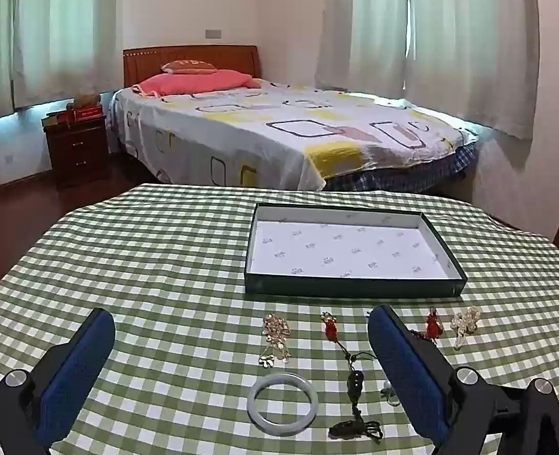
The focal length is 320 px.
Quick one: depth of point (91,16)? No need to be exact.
167 centimeters

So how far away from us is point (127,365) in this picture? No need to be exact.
29 centimeters

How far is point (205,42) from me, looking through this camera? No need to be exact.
248 centimeters

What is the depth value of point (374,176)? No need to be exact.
98 centimeters

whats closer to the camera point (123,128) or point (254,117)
point (254,117)

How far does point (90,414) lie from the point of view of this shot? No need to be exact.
23 centimeters

